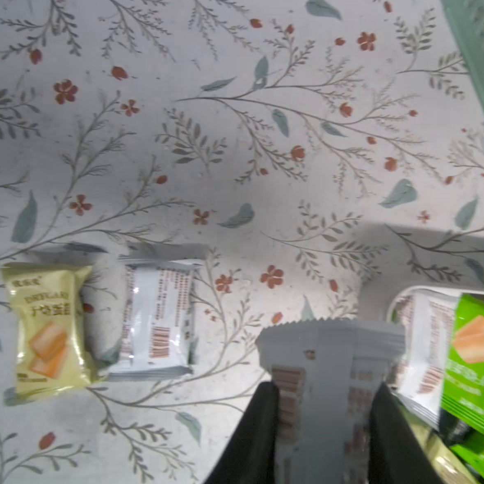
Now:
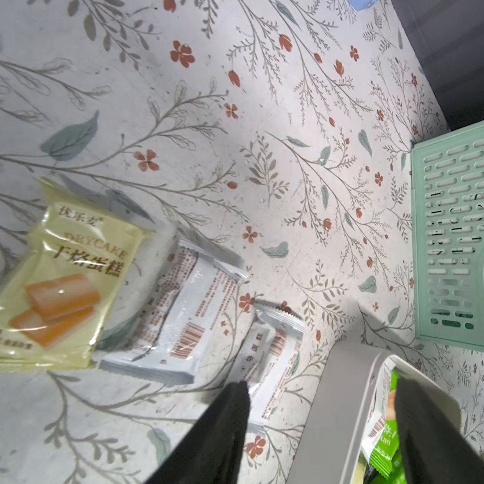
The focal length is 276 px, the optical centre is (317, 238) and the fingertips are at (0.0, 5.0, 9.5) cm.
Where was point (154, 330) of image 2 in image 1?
[127, 342]
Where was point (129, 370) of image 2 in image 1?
[131, 375]
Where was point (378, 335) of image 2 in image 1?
[442, 251]
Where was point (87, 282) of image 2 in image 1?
[57, 325]
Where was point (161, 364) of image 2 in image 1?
[151, 365]
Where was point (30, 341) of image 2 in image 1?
[43, 376]
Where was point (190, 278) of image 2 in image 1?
[135, 290]
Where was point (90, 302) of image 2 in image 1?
[62, 340]
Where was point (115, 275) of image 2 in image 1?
[69, 314]
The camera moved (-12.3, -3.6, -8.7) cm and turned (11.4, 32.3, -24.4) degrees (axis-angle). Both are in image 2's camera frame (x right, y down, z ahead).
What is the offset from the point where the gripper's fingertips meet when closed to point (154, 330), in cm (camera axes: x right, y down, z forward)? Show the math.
Match in image 1: (127, 342)
Lens distortion: small
With the camera's turn undone = (127, 342) rotated by (-11.4, -32.3, 24.4) degrees = (-533, 308)
Disparity in x = -533 - 154 = -687 px
Pixels from centre = -533 - 317 = -850 px
Depth = (focal length * move right - pixels from centre * move ahead) / disparity = (276 * (-12.3) - (-850) * (-8.7)) / (-687) = (-3394.8 - 7395) / (-687) = -10789.8 / (-687) = 15.7 cm
Right of the camera ≈ -9.3 cm
Down from the camera ≈ 4.9 cm
Offset = (right, down, depth) - fingertips = (-9.3, 4.9, 15.7) - (0.0, 5.0, 9.5) = (-9.3, -0.1, 6.2) cm
Between the fingers? no
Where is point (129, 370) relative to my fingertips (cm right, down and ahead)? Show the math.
Match in image 1: (131, 375)
Lens distortion: small
With the camera's turn undone = (131, 375) rotated by (-11.4, -32.3, 24.4) degrees = (-622, 400)
Disparity in x = -622 - 129 = -751 px
Pixels from centre = -622 - 317 = -939 px
Depth = (focal length * move right - pixels from centre * move ahead) / disparity = (276 * (-12.3) - (-939) * (-8.7)) / (-751) = (-3394.8 - 8169.3) / (-751) = -11564.1 / (-751) = 15.4 cm
Right of the camera ≈ -10.5 cm
Down from the camera ≈ 6.9 cm
Offset = (right, down, depth) - fingertips = (-10.5, 6.9, 15.4) - (0.0, 5.0, 9.5) = (-10.5, 1.9, 5.9) cm
Between the fingers? no
